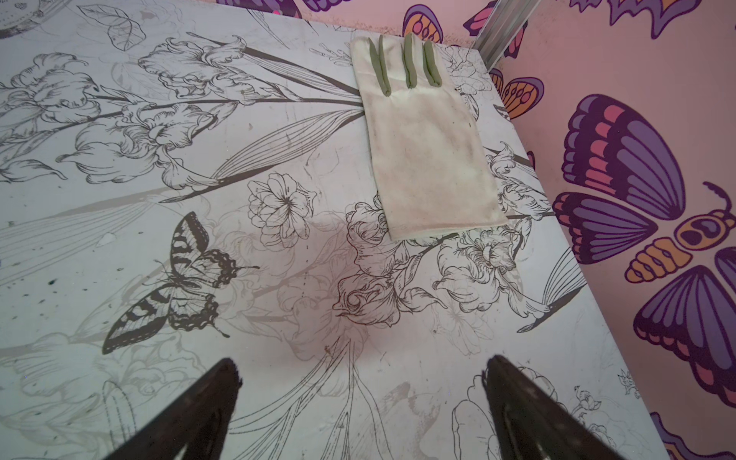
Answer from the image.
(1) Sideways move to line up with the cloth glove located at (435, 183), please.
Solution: 72 mm to the right
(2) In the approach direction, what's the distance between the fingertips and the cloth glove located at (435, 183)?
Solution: 190 mm
